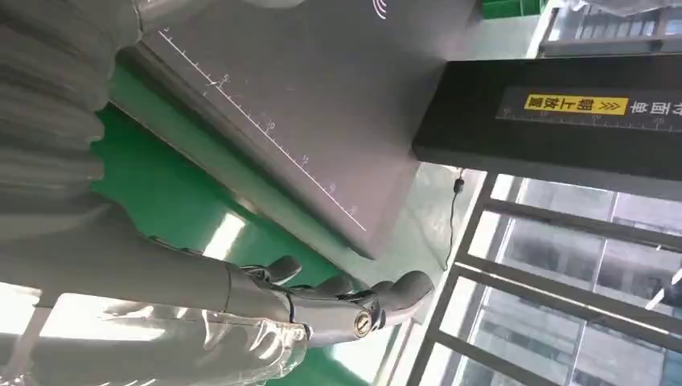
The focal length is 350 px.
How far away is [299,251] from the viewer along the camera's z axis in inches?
14.63

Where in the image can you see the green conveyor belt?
[154, 189]

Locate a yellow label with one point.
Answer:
(575, 105)

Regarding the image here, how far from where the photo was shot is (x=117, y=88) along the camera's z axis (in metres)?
0.202

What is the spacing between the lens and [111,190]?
0.221 metres

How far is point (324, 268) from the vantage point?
0.415 m

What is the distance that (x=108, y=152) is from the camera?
214mm
